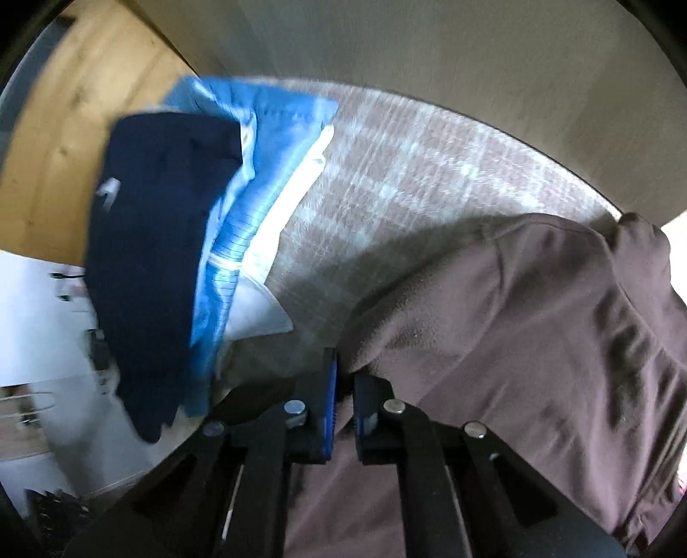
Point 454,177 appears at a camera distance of 16.4 centimetres.
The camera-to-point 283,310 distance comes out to 20.5 centimetres.
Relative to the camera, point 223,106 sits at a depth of 18.4 centimetres.
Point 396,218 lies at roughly 17.7 centimetres from the camera.
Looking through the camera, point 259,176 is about 18.0 centimetres away.
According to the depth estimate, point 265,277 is 21.2 centimetres from the camera.
